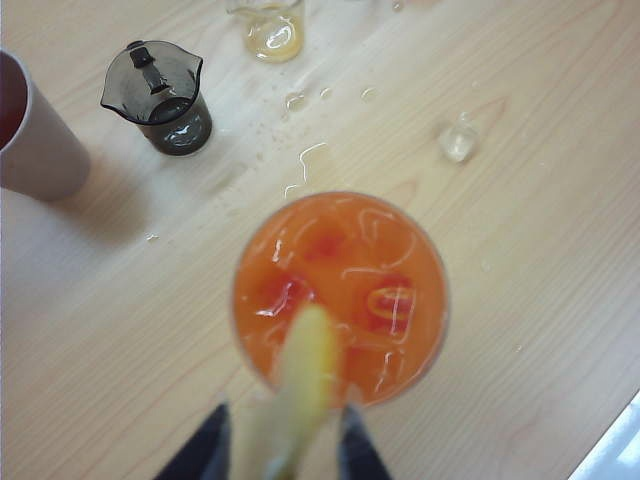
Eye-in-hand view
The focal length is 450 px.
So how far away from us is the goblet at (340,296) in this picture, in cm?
The goblet at (340,296) is at a depth of 14.2 cm.

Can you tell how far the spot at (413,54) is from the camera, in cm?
The spot at (413,54) appears at a camera distance of 37.4 cm.

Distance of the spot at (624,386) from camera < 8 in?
No.

